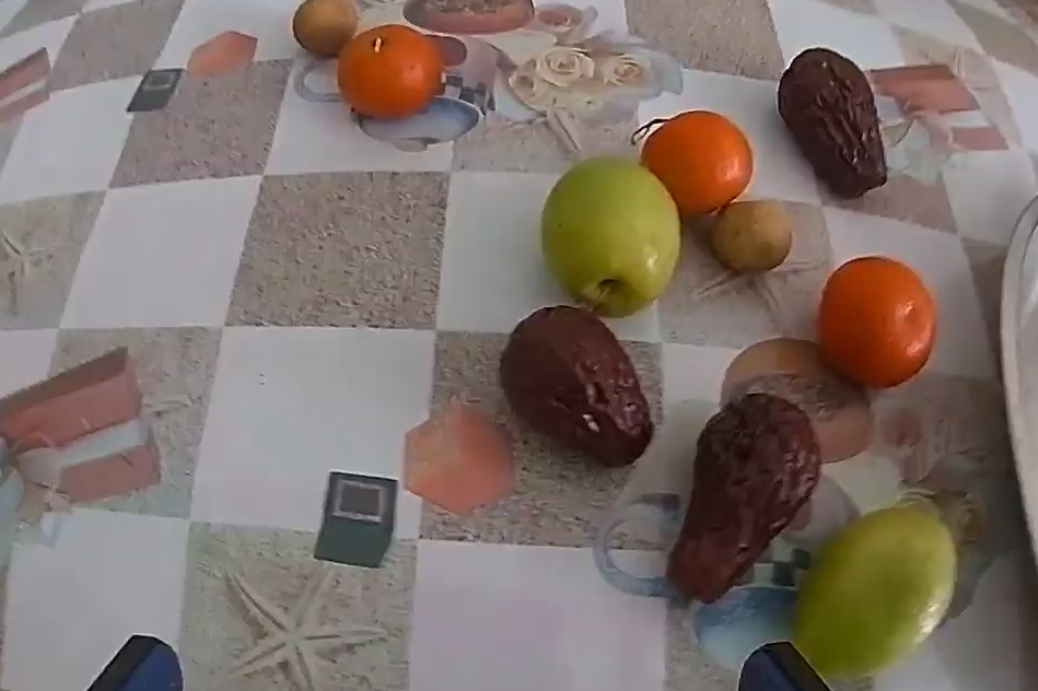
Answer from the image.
**Which side of the frame, right or left, holds the green fruit at pixel 877,590?**
right

**From which side of the photo should a sideways-moving cover start so that the green fruit at pixel 877,590 stays visible longer than the brown fruit at pixel 567,373, left or right?**
left

**If the photo were a map with north at the top, would the green fruit at pixel 877,590 be north of the brown fruit at pixel 567,373?**
no

